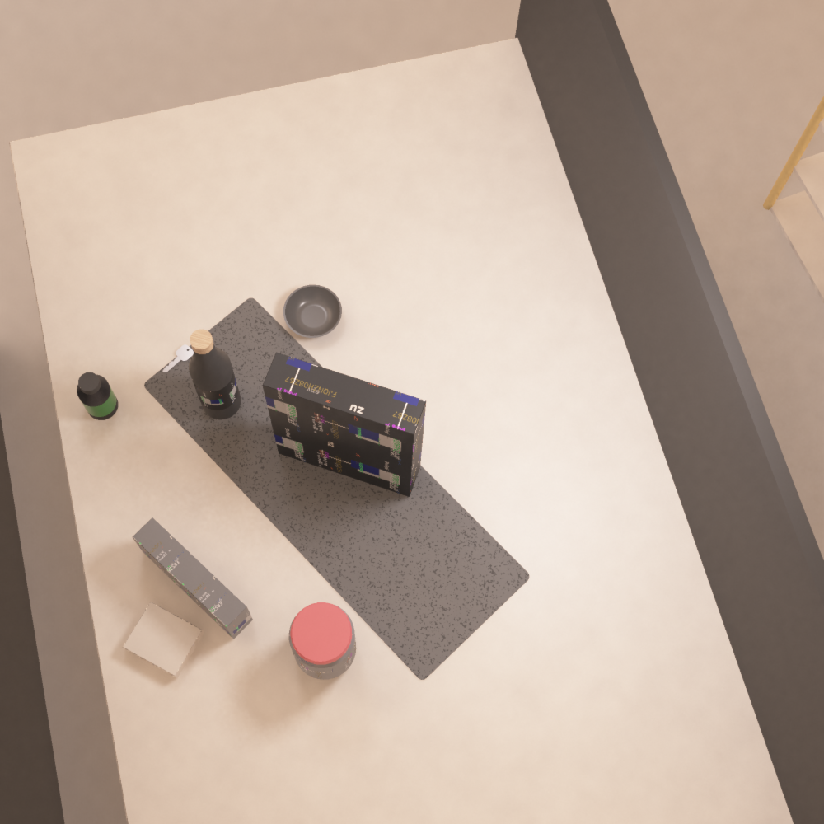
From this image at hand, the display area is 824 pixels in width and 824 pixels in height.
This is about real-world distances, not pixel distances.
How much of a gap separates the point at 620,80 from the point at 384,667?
0.876 m

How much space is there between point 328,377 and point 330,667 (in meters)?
0.387

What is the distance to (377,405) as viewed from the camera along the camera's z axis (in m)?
1.616

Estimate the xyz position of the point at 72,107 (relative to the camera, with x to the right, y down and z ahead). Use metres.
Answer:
(-0.788, -0.708, 2.904)

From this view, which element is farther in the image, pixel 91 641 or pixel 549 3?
pixel 91 641

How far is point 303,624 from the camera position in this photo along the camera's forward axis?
1.666 m

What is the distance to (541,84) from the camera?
2080 millimetres

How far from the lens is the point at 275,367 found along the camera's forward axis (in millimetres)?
1632

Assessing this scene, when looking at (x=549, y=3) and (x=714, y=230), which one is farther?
(x=714, y=230)

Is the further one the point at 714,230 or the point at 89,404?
the point at 714,230

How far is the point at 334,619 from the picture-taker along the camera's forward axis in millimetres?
1670

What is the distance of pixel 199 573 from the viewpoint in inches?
67.86

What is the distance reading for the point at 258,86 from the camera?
9.631ft

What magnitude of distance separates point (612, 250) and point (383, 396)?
0.502 meters

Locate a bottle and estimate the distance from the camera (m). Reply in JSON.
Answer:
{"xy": [96, 396], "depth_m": 1.824}

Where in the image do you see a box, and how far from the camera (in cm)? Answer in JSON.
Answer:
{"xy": [163, 639], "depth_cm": 175.5}

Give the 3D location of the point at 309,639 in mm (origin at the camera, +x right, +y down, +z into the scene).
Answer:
(-136, 303, 1659)

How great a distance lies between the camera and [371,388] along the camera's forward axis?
162.4cm

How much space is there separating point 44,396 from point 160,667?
3.527 feet
